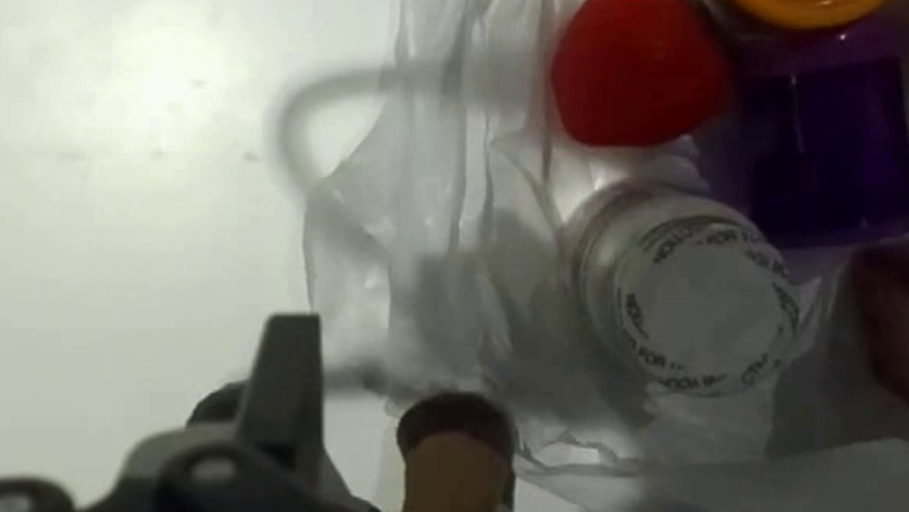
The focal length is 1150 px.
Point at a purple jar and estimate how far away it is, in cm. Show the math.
Position in the image: (807, 160)
Opposite edges: (793, 35), (819, 247)
Size in pixels = √((819 − 793)² + (247 − 35)²) = 214 px
Real size ≈ 5.6 cm
Distance = focal length × real size ÷ size in pixels = 1150 × 5.6 ÷ 214 = 30.1 cm
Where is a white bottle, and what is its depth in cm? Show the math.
Position in the image: (682, 274)
Opposite edges: (609, 352), (754, 227)
Size in pixels = √((754 − 609)² + (352 − 227)²) = 191 px
Real size ≈ 4.5 cm
Distance = focal length × real size ÷ size in pixels = 1150 × 4.5 ÷ 191 = 27.1 cm
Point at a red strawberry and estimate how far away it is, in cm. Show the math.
Position in the image: (639, 62)
Opposite edges: (553, 97), (714, 29)
Size in pixels = √((714 − 553)² + (97 − 29)²) = 175 px
Real size ≈ 4.5 cm
Distance = focal length × real size ÷ size in pixels = 1150 × 4.5 ÷ 175 = 29.6 cm
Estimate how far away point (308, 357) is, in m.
0.14
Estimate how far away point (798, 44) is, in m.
0.29
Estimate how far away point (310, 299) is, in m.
0.34
